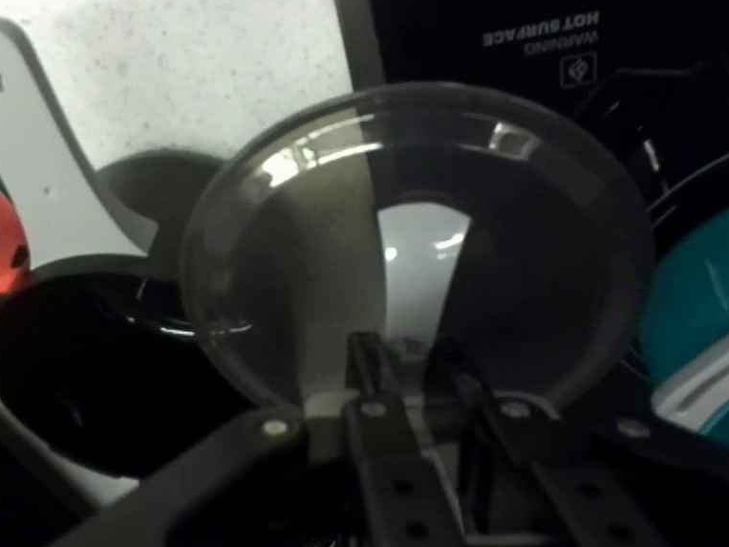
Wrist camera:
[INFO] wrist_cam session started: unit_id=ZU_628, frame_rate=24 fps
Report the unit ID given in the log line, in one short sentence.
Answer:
The unit ID is ZU_628.
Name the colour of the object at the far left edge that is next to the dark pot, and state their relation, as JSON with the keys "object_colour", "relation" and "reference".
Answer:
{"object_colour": "red-orange", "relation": "next to", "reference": "dark pot"}
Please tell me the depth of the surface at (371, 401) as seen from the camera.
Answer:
About 12.8cm
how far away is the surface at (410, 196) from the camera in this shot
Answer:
About 16.7cm
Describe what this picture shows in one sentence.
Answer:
A dark gripper is at a round see-through lid above a pale speckled counter and a black surface, with dark cookware and a teal object around it.
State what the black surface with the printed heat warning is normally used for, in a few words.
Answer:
Cooking or heating food
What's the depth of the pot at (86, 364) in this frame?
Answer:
About 26.0cm
